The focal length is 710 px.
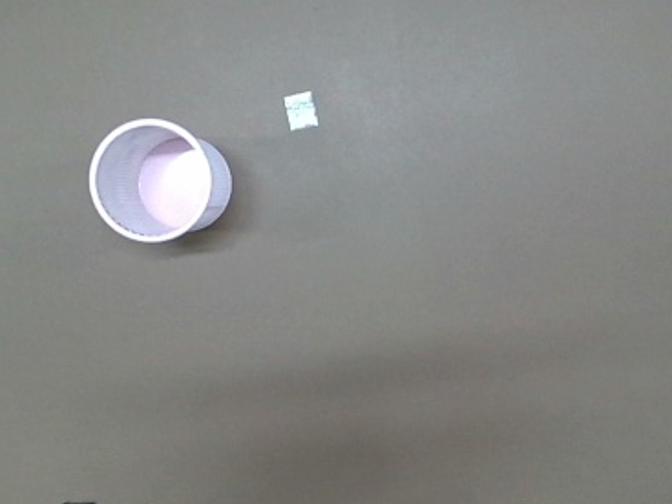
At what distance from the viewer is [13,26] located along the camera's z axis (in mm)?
616

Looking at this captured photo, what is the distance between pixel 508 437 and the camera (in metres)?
0.624

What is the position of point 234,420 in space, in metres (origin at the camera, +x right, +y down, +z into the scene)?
(-0.090, 0.151, 0.633)

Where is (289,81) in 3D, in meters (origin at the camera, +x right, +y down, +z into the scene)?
(-0.040, -0.147, 0.609)

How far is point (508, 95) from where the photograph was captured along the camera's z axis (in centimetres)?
60.2

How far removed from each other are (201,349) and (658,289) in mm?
404

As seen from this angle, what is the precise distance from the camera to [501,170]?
1.991ft

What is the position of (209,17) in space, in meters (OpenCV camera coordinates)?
(-0.108, -0.201, 0.608)

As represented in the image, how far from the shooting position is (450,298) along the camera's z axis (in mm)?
617

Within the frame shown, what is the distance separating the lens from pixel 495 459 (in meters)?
0.626

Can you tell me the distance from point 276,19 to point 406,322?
28.4cm

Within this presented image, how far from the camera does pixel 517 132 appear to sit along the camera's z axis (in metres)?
0.604

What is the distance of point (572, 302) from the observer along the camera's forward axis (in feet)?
2.010

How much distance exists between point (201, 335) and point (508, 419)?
0.923 ft

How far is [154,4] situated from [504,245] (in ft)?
1.201

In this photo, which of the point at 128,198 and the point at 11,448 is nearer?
the point at 128,198

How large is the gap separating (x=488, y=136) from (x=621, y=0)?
16.0 centimetres

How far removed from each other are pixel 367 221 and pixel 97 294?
0.247 m

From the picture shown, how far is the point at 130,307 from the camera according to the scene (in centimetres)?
63.0
